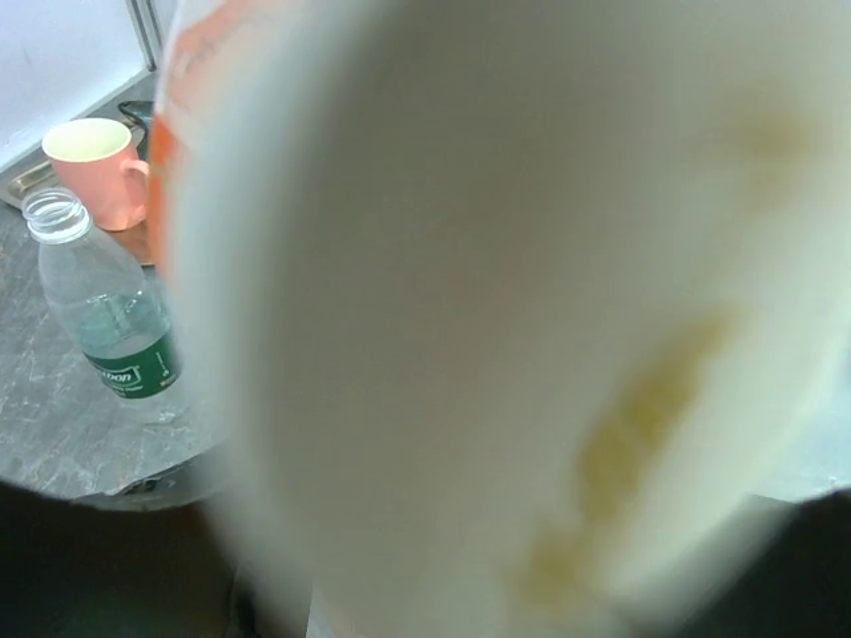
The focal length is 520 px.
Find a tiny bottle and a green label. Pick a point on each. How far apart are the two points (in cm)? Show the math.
Tiny bottle: at (101, 298), depth: about 34.4 cm
Green label: at (140, 375), depth: about 39.5 cm
Difference across the image: about 5.7 cm
Depth difference = 39.5 - 34.4 = 5.1 cm
Total distance = sqrt(difference across the image^2 + depth difference^2) = sqrt(5.7^2 + 5.1^2) = 7.6 cm
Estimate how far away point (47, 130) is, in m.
0.74
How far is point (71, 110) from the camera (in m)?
0.77
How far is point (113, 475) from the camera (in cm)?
43.1
